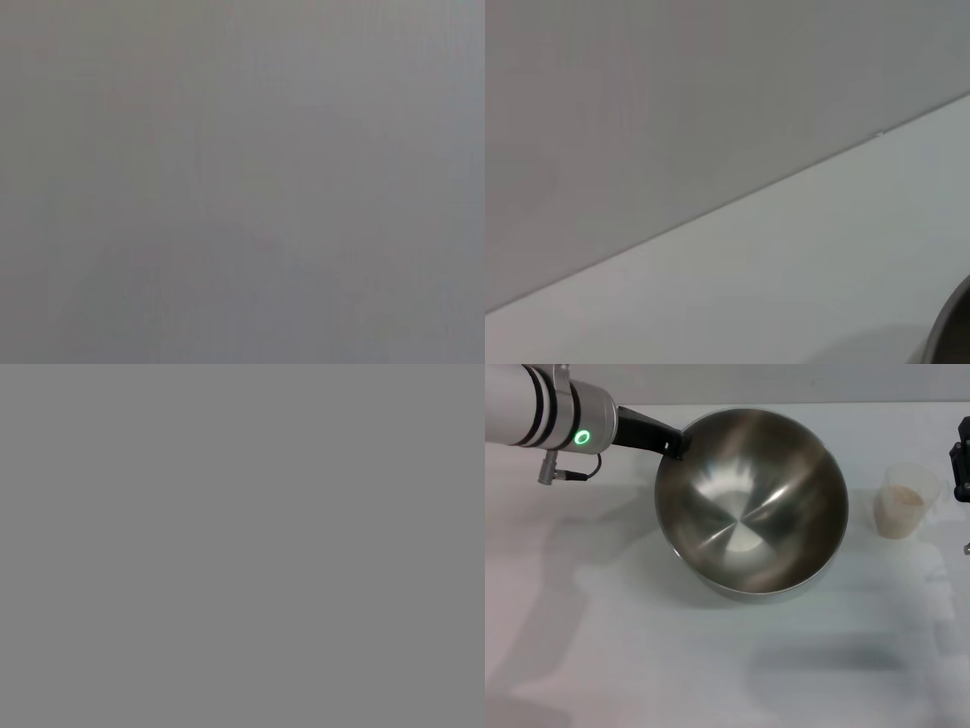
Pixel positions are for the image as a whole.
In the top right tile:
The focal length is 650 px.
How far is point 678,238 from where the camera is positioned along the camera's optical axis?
446 mm

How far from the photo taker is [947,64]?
0.522m

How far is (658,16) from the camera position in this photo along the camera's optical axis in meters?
0.337

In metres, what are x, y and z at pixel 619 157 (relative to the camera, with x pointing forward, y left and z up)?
(0.379, 0.063, 0.014)

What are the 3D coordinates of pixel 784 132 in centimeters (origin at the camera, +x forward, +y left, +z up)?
(45.3, -4.0, 3.4)

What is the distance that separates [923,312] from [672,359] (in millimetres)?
161

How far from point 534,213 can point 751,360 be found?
5.97 inches

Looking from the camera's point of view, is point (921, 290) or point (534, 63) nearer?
point (534, 63)

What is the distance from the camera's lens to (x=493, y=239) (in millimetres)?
361

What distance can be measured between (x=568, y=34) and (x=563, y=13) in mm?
11

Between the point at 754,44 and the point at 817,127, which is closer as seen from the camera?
the point at 754,44

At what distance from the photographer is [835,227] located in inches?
18.21

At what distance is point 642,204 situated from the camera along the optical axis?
1.357ft

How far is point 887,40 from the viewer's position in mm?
457

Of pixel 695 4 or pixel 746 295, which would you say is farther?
pixel 746 295

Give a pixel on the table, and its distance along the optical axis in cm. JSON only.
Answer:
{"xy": [725, 283], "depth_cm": 42.3}

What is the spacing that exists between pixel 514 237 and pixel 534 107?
0.270ft

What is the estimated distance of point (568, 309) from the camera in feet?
1.316
